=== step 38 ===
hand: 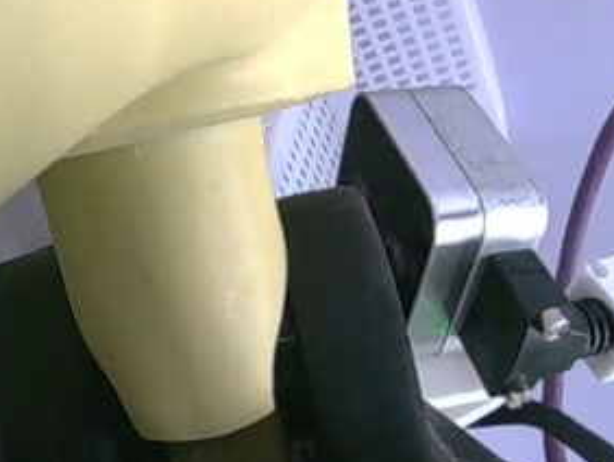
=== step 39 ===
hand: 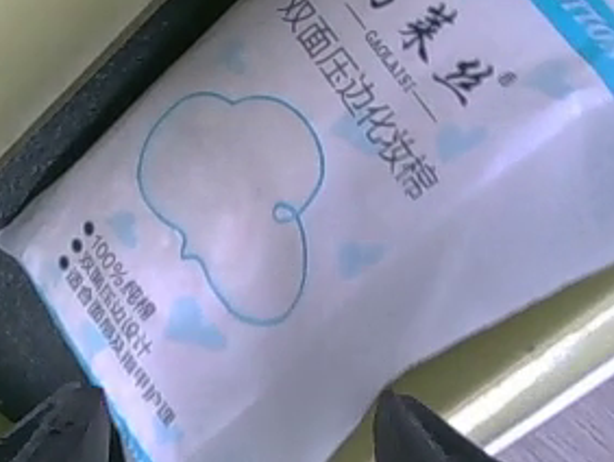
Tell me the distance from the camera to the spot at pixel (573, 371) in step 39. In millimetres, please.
160
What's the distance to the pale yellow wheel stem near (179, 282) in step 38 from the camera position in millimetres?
98
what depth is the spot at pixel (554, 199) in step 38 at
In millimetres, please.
649
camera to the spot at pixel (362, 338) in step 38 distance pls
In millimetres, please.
106
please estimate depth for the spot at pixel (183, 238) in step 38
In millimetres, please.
97
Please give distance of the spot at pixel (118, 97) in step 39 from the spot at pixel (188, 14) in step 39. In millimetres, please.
33
